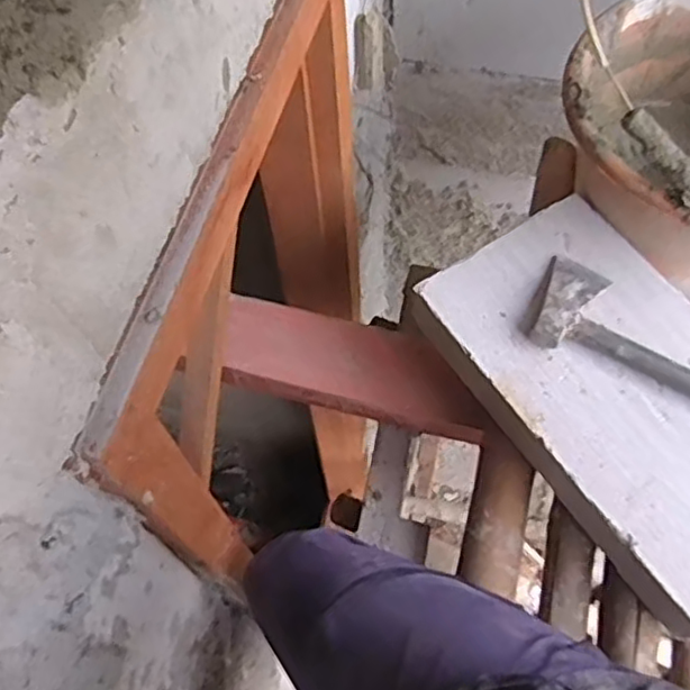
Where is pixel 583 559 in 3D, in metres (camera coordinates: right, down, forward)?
(0.223, 0.199, 0.687)

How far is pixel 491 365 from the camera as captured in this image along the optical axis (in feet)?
2.16

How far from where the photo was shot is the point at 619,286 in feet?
2.21

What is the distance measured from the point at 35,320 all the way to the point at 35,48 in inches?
4.45

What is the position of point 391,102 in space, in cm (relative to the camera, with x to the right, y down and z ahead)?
(7.0, -36.6, 107.2)

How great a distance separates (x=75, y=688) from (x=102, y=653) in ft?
0.10

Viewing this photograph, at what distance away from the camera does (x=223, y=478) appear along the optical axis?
7.904 ft

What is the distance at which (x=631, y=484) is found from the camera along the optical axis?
0.62 m

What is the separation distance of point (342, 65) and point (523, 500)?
0.45m

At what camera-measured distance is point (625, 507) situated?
611 mm

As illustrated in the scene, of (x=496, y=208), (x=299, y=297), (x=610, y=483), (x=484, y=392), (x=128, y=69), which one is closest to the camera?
(x=128, y=69)

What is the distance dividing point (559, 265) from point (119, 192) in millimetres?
454

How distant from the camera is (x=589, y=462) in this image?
2.046 feet

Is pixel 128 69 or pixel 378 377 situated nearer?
pixel 128 69

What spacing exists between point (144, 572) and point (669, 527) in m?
0.42

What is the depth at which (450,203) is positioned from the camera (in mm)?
1239

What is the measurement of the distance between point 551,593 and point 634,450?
0.16 m

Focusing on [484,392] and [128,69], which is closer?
[128,69]

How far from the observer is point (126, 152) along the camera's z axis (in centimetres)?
35.6

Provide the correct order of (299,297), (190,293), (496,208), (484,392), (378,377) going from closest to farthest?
(190,293) < (484,392) < (378,377) < (299,297) < (496,208)

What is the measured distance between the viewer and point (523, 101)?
1019mm

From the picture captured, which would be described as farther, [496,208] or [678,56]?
[496,208]

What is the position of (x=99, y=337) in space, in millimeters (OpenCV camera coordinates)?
(-125, -4, 363)
